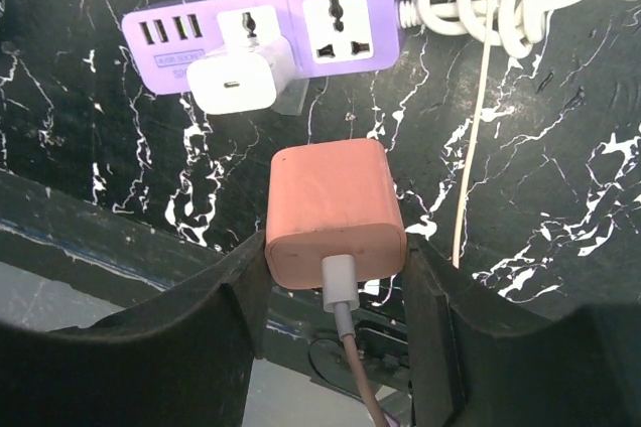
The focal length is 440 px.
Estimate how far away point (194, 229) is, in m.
0.37
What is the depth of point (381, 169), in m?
0.14
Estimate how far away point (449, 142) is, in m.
0.29
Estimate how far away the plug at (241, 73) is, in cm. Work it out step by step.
True size ≈ 3.0 cm
Edges: (236, 47), (248, 110)
Apparent size = √((248 − 236)² + (110 − 47)²) = 64 px
Depth = focal length × true size / apparent size = 440 × 3.0 / 64 = 20.6 cm
